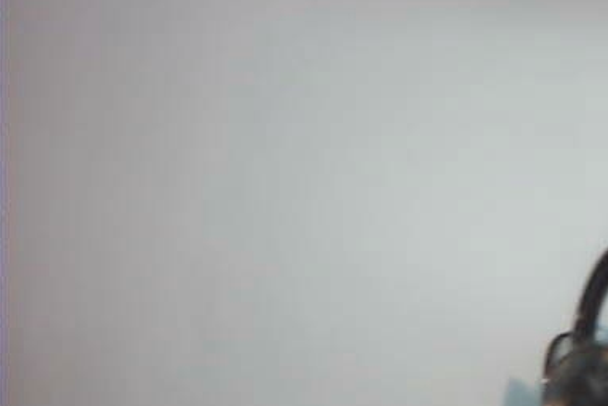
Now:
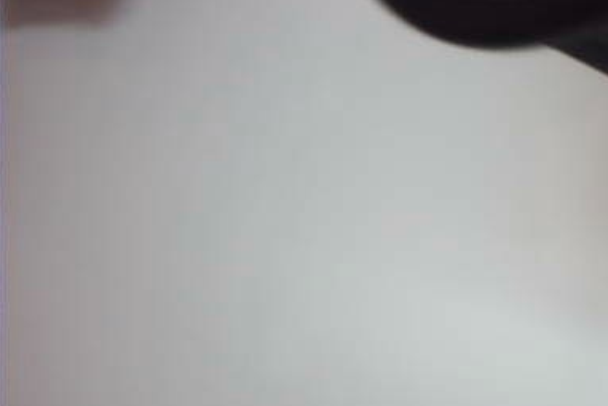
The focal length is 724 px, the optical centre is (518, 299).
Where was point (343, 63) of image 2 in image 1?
out of view
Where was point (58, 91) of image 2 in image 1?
out of view
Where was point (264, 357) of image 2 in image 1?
[194, 168]
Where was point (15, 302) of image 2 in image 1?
out of view
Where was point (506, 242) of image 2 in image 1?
out of view
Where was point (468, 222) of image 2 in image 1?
out of view
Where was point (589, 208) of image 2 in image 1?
out of view
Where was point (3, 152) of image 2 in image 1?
out of view
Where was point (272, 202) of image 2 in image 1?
out of view
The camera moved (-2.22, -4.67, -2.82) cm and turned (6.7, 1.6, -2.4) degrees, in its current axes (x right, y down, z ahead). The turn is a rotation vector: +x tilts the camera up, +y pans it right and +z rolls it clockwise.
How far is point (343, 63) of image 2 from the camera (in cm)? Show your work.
Match in image 1: out of view, so can't triangulate
Estimated depth ≈ 27.7 cm
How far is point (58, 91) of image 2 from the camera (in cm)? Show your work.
Match in image 1: out of view, so can't triangulate
Estimated depth ≈ 53.8 cm
